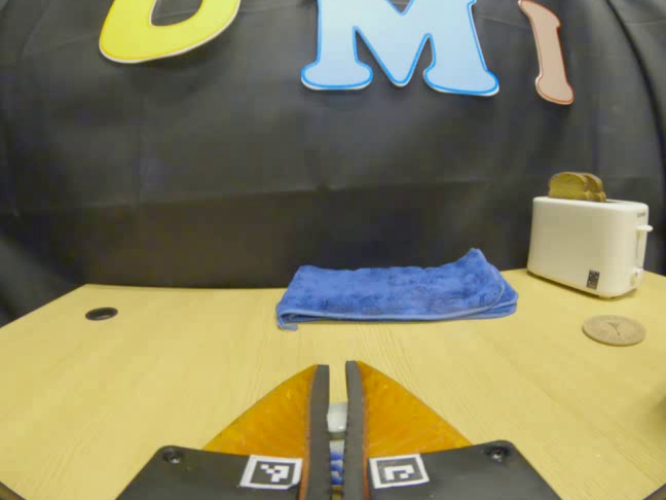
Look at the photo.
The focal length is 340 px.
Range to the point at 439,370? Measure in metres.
0.313 m
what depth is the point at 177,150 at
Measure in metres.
0.489 m
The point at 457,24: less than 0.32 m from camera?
No
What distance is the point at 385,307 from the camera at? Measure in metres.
0.449 m
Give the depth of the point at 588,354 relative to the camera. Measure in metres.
0.278 m
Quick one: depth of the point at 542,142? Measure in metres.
0.544 m
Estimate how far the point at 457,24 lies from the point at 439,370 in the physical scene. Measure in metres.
0.683 m
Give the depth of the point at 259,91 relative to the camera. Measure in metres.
0.480 m
